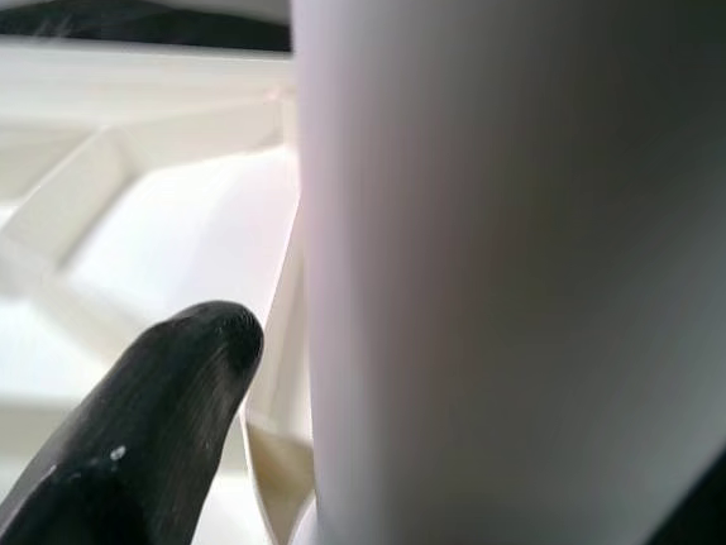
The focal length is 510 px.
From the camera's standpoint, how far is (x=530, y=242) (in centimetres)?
4.7

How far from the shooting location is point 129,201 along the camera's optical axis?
275 millimetres

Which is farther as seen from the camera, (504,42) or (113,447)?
(113,447)

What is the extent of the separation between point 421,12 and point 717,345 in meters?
0.05

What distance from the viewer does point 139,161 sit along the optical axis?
29.6 centimetres

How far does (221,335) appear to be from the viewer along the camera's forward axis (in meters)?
0.08

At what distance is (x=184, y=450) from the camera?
6.7 centimetres

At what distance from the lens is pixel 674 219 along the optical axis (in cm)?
4.9

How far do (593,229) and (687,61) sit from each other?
0.02 m

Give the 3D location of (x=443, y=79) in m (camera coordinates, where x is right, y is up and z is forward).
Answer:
(0.006, 0.015, 0.039)

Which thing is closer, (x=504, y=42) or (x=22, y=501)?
(x=504, y=42)

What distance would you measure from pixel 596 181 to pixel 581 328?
18mm

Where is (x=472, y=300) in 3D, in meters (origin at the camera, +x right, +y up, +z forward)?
(0.010, -0.003, 0.048)

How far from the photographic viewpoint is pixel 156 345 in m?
0.08

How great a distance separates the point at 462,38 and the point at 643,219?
2.5 cm

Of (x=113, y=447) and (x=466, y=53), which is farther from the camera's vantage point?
(x=113, y=447)

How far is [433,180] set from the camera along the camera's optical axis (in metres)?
0.04

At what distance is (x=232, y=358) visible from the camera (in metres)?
0.08

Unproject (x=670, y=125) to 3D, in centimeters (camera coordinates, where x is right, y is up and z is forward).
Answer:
(2.6, 1.2, 4.3)
